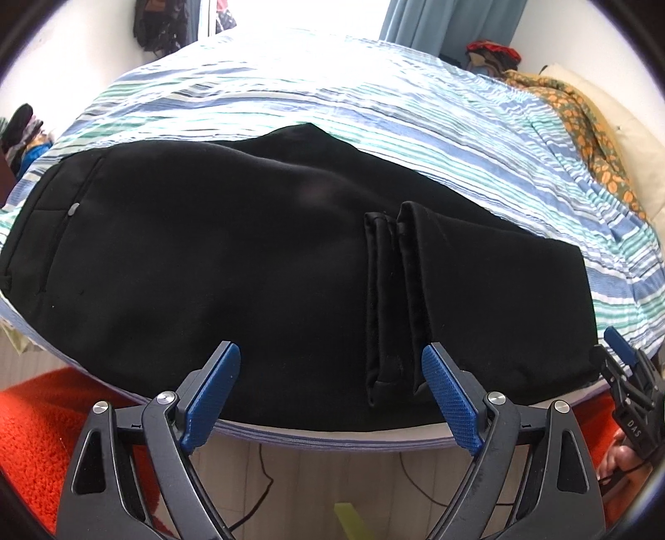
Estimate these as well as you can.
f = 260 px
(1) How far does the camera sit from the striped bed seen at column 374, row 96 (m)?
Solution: Depth: 0.348 m.
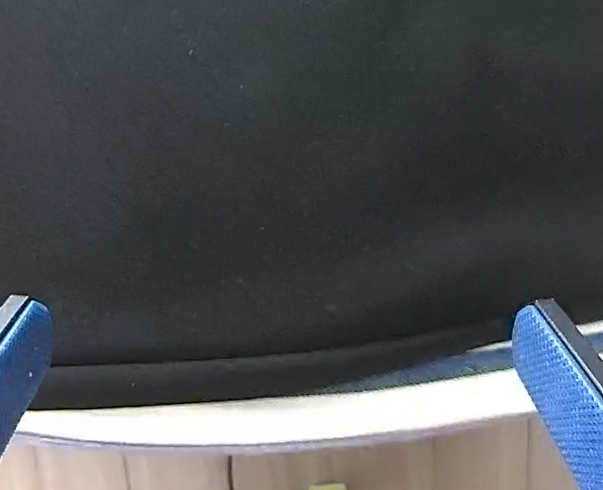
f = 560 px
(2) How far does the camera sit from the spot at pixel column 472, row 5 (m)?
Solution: Depth: 0.126 m.
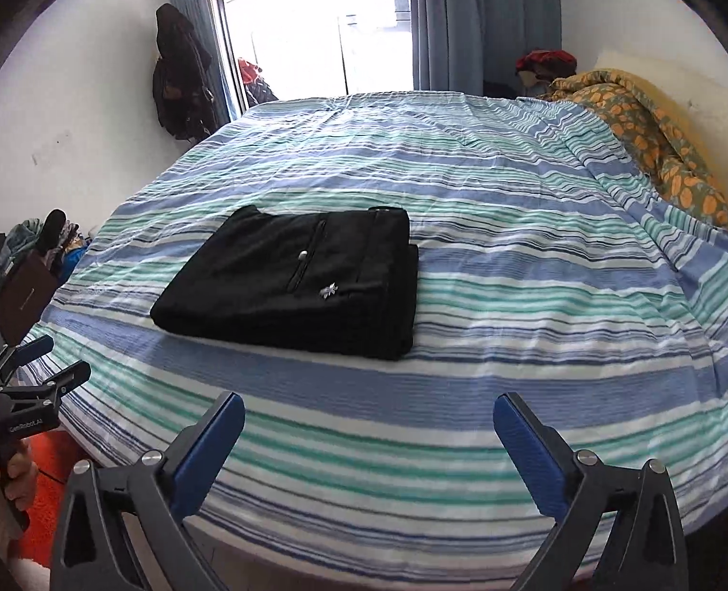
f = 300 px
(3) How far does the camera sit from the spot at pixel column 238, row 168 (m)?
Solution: Depth: 0.707 m.
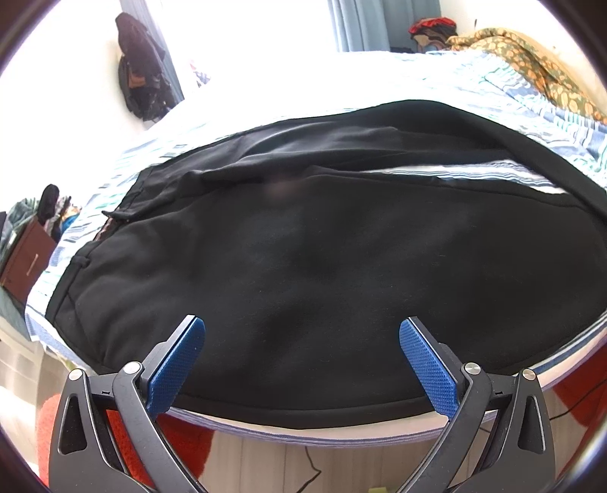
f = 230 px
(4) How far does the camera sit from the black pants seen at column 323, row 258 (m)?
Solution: Depth: 0.149 m.
